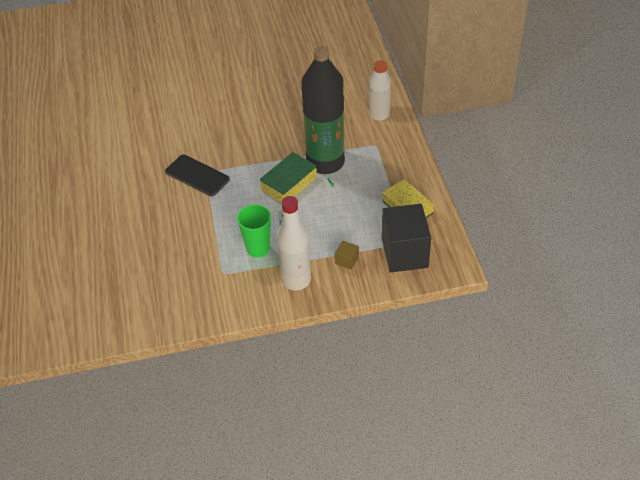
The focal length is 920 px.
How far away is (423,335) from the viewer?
2.855 metres

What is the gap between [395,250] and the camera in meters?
1.827

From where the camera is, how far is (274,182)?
2003mm

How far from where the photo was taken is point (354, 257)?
1.877 meters

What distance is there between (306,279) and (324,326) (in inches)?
41.68

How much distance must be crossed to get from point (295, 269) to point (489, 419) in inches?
43.56

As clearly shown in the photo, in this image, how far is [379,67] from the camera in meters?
2.073

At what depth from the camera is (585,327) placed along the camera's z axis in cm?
285.4

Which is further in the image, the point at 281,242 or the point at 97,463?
the point at 97,463

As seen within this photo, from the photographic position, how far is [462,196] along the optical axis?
3.226 metres

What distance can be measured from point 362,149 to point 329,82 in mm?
269

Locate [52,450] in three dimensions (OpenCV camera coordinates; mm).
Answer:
(-766, 602, 2640)

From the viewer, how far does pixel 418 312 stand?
2911 millimetres

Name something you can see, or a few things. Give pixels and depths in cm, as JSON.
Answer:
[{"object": "box", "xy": [406, 237], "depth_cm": 181.2}, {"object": "sponge", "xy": [288, 177], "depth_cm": 201.2}]

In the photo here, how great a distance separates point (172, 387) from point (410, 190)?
3.759 ft

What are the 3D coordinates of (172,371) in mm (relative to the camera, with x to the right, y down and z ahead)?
(-448, 399, 2799)

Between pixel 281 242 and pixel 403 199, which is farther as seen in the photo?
pixel 403 199

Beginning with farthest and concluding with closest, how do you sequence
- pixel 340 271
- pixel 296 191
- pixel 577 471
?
pixel 577 471 → pixel 296 191 → pixel 340 271
